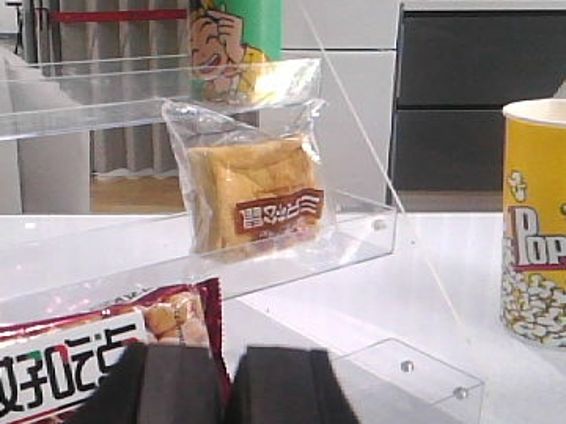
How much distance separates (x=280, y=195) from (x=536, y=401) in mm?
234

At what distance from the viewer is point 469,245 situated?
33.66 inches

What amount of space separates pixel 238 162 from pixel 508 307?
297 mm

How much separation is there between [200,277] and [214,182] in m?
0.064

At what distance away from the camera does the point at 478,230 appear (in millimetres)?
910

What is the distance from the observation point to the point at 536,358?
23.71 inches

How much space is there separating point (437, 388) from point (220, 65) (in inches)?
10.70

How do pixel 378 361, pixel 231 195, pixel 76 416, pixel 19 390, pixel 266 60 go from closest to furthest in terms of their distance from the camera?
pixel 76 416 → pixel 19 390 → pixel 231 195 → pixel 266 60 → pixel 378 361

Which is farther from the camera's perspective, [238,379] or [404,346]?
[404,346]

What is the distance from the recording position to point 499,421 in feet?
1.690

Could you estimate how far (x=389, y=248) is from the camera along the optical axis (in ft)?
1.740

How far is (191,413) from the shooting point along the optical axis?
96 mm

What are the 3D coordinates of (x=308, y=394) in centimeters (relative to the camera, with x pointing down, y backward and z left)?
(2.4, -9.9, -0.3)

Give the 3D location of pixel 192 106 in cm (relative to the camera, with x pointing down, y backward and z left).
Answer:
(-7.0, -50.6, 6.0)

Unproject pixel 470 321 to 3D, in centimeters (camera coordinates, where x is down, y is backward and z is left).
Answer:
(9.3, -66.7, -15.9)

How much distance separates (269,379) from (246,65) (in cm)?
42.9

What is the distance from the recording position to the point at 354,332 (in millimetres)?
642

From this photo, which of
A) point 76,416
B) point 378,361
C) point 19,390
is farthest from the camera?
point 378,361

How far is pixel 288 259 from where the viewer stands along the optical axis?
0.480 metres

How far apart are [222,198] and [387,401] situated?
0.191 meters

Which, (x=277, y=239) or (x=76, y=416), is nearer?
(x=76, y=416)

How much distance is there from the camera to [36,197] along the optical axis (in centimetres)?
168.2

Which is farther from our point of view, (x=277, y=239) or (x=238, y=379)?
(x=277, y=239)
